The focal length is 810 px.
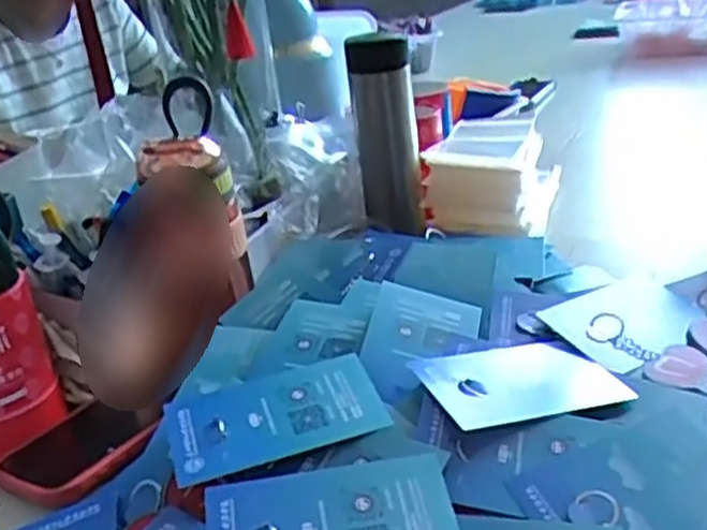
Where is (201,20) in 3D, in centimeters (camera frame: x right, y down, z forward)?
(-16.6, -26.6, 88.6)

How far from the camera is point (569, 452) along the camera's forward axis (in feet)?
1.61

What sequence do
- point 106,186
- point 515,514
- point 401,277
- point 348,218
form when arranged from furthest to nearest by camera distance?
point 348,218
point 106,186
point 401,277
point 515,514

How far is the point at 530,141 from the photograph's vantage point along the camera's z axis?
1.01 meters

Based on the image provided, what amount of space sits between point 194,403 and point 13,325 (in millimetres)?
159

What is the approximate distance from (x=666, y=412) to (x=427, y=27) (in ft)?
7.34

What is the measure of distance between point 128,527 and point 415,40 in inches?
91.00

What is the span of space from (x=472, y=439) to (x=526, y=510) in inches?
2.16

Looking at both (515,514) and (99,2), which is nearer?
(515,514)

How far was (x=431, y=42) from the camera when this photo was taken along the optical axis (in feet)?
8.17

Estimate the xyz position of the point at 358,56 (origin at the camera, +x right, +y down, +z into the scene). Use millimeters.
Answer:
(6, -228, 881)

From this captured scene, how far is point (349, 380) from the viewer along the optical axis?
55.1cm

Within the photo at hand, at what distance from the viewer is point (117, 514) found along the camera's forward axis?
0.51 meters

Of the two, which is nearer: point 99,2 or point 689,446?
point 689,446

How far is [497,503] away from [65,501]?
283 mm

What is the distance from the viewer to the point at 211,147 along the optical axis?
0.65 metres

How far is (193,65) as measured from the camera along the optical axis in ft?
2.99

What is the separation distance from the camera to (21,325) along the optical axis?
60.3 centimetres

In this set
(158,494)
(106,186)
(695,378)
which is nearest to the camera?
(158,494)

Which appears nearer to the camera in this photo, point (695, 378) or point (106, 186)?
point (695, 378)

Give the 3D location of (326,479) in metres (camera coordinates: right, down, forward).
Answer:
(-0.015, 0.123, 0.464)

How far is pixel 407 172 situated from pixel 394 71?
11.1 cm

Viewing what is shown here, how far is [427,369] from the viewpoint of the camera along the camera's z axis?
1.789ft
